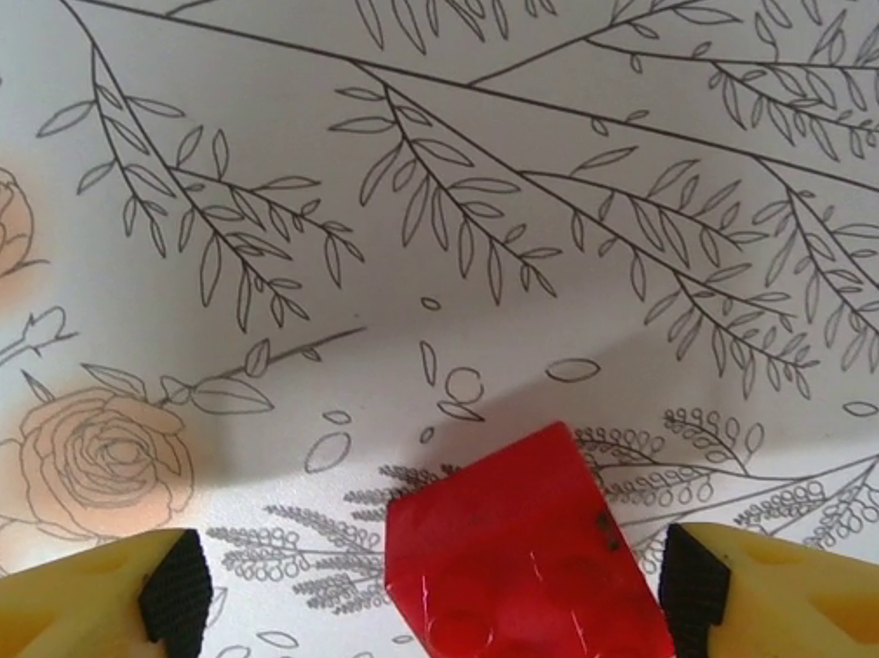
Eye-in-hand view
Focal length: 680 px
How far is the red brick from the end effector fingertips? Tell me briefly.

Around 1.3 centimetres to the red brick.

